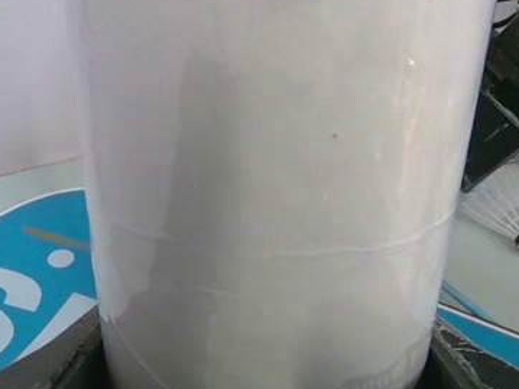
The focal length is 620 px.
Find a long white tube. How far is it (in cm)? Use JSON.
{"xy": [289, 3], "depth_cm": 6.6}
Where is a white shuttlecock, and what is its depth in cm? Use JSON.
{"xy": [493, 204], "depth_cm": 57.5}
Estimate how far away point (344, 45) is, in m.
0.069
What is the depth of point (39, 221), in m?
0.541
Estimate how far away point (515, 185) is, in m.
0.584
